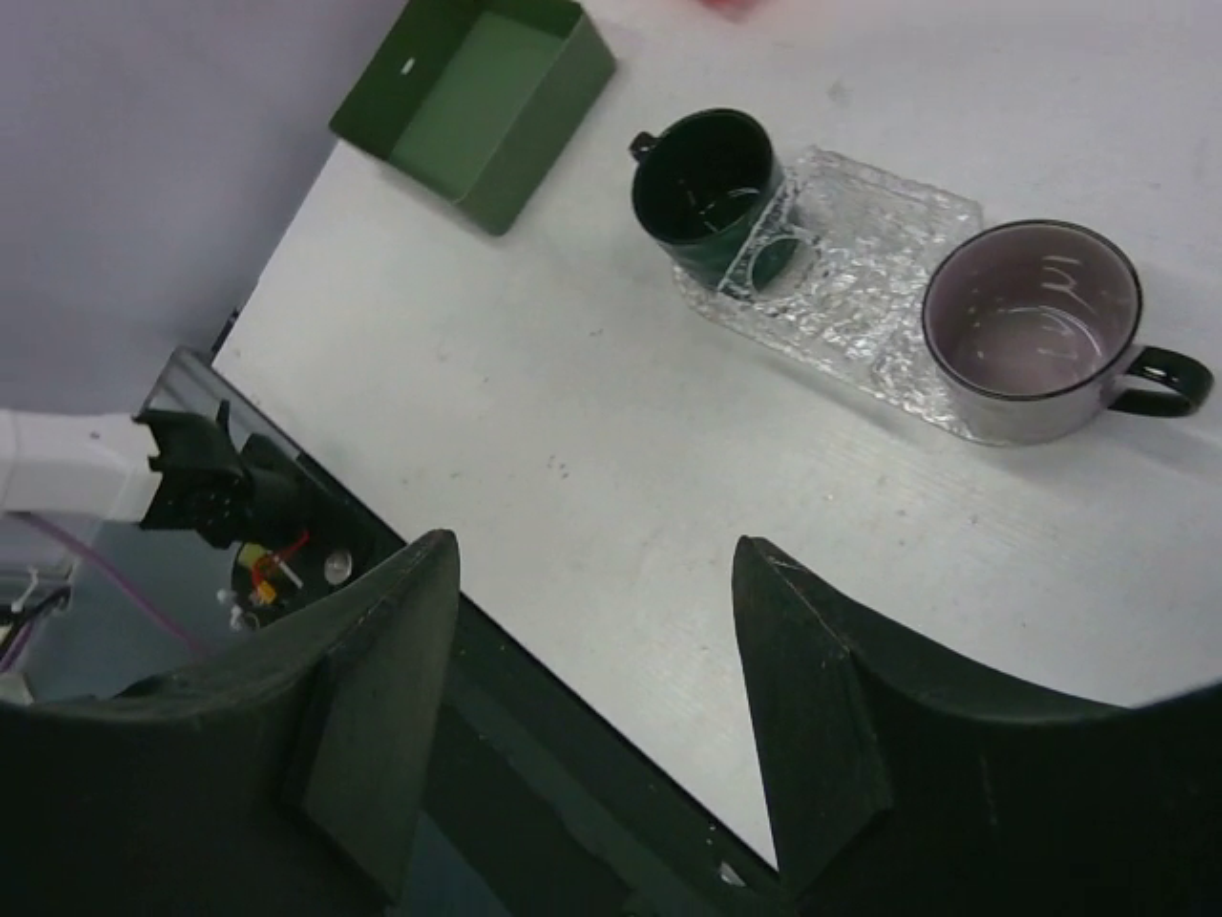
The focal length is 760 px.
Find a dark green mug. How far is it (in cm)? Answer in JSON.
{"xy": [711, 176], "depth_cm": 49.4}
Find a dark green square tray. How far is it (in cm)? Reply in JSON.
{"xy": [478, 90], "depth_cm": 68.0}
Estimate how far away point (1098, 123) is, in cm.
42.5
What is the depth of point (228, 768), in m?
0.06
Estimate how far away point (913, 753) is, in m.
0.06
